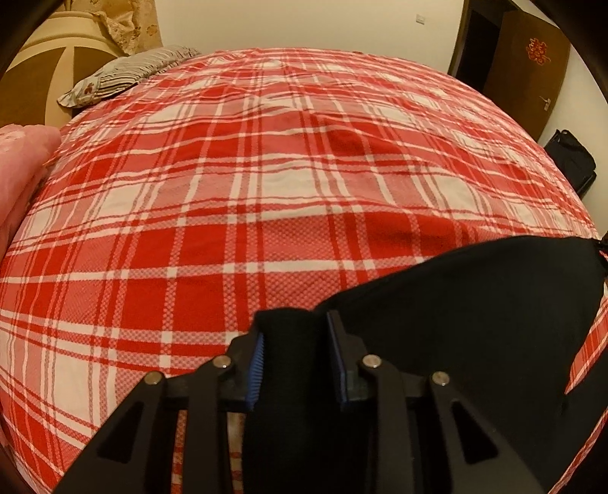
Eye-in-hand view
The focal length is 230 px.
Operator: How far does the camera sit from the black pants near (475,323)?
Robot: 4.2 inches
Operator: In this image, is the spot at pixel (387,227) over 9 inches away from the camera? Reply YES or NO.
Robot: NO
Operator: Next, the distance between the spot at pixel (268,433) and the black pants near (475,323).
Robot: 5.1 inches
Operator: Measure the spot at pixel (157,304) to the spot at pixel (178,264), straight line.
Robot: 1.1 inches
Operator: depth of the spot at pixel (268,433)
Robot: 3.1 inches
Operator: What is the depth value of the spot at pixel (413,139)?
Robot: 9.2 inches
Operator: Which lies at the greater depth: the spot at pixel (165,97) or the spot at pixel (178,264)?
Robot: the spot at pixel (165,97)
